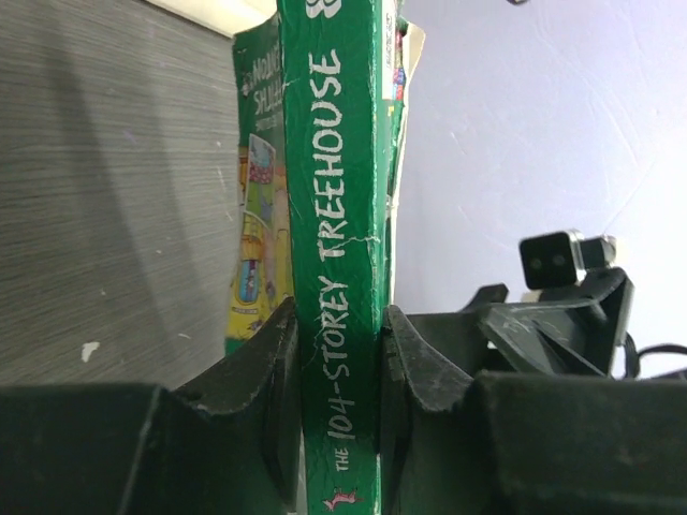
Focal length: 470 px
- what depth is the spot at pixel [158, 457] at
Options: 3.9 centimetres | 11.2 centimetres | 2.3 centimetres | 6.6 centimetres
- 3.9 centimetres
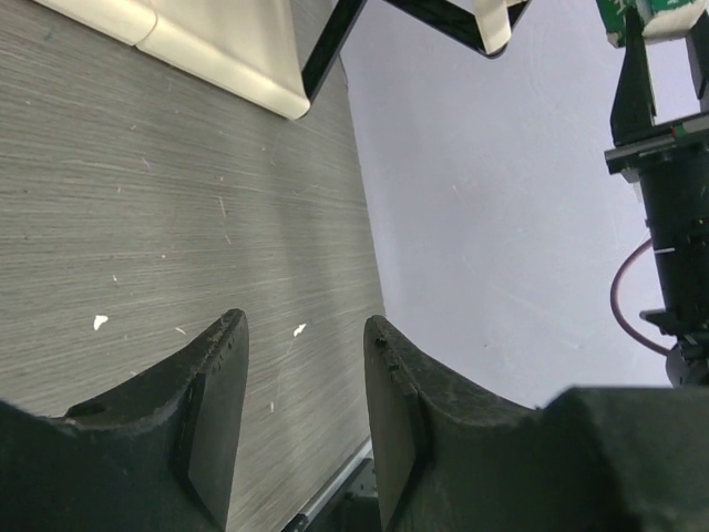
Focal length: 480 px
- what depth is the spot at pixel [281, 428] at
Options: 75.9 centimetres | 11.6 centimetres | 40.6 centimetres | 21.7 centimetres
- 40.6 centimetres
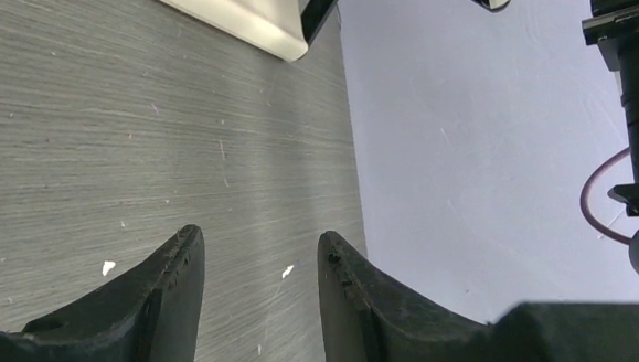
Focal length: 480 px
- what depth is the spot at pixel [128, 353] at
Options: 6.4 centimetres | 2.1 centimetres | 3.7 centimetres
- 6.4 centimetres
